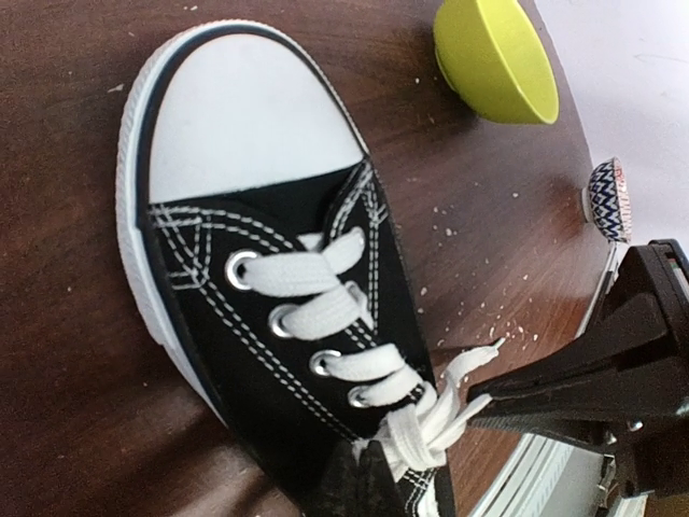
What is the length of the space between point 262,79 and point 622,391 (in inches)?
5.59

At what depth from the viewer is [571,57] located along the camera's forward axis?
18.04 inches

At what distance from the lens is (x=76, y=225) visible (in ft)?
0.276

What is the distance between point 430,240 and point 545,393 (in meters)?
0.100

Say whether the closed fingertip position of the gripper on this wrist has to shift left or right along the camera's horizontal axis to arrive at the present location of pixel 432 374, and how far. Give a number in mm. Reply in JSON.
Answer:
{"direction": "right", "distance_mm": 30}

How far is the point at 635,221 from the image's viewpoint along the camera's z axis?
0.521 meters

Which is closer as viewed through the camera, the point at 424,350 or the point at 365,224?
the point at 365,224

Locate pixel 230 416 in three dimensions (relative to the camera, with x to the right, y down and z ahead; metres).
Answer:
(-0.032, 0.038, 0.085)

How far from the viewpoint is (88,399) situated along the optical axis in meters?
0.082

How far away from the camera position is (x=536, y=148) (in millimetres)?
307

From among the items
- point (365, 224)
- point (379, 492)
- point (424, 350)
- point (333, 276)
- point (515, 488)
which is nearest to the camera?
point (379, 492)

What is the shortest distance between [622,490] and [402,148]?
197 millimetres

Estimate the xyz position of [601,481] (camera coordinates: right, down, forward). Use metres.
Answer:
(0.468, 0.403, 0.495)

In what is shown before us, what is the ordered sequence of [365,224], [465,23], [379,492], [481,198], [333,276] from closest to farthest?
1. [379,492]
2. [333,276]
3. [365,224]
4. [465,23]
5. [481,198]

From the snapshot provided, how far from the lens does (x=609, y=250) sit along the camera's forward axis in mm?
524

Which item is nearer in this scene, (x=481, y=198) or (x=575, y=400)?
(x=575, y=400)

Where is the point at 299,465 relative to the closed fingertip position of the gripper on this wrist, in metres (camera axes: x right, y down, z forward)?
(-0.017, 0.004, 0.002)

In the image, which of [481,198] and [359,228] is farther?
[481,198]

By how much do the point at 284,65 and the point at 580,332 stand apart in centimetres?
42.2

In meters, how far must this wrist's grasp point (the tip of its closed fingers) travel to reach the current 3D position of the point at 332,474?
0.021

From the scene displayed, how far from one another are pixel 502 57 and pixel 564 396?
6.36 inches

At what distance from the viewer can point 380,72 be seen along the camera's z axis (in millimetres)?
171

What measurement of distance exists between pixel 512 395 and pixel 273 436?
0.262 feet

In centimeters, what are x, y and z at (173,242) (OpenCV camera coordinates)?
(-4.0, -0.6, 7.4)

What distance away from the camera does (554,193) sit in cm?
33.1

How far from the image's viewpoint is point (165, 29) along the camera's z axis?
10.0cm

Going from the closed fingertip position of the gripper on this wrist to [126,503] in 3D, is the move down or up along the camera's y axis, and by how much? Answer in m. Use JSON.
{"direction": "down", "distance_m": 0.022}
